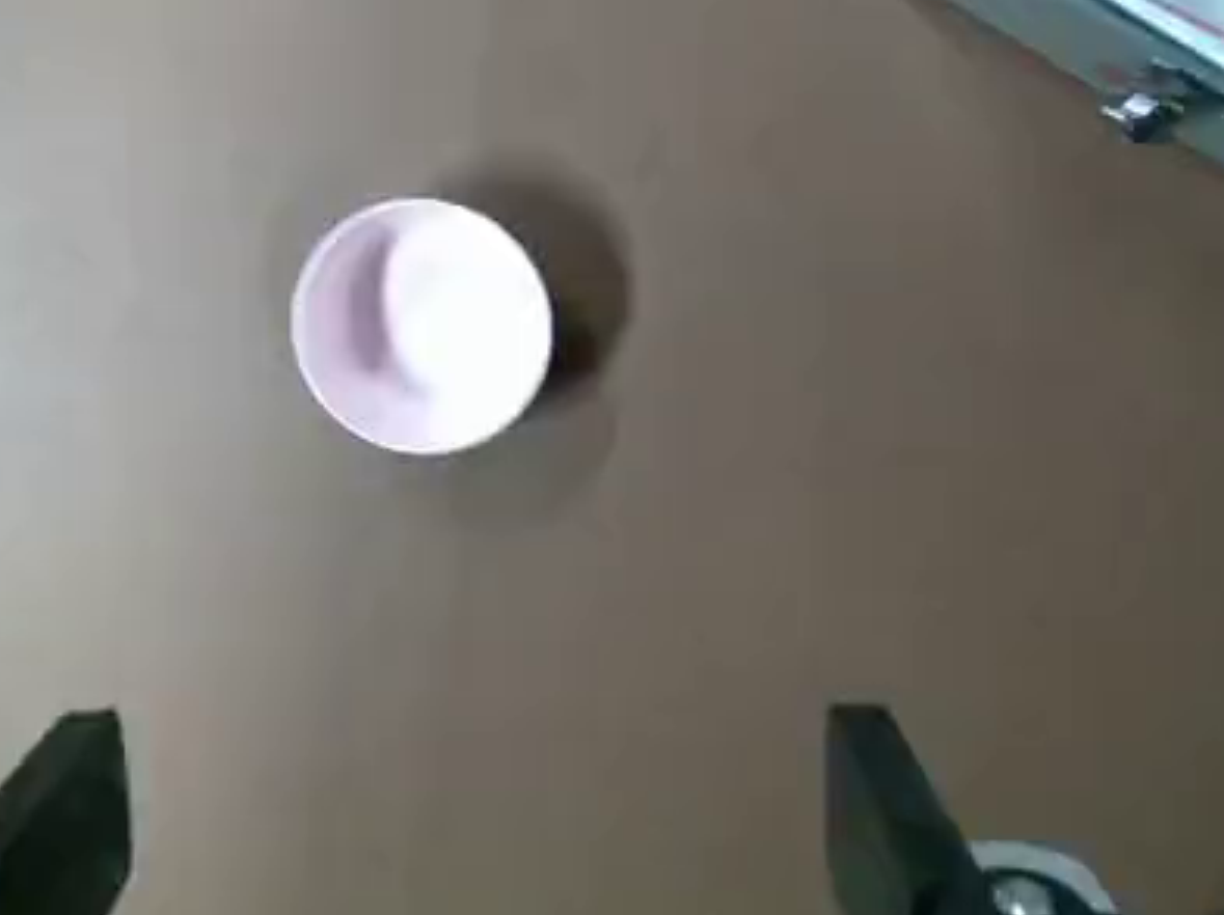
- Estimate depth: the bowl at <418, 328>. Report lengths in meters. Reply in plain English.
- The bowl at <418, 328> lies at roughly 0.604 m from the camera.
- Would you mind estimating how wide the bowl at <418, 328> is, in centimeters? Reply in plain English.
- From the image, the width of the bowl at <418, 328> is estimated at 12.2 cm.
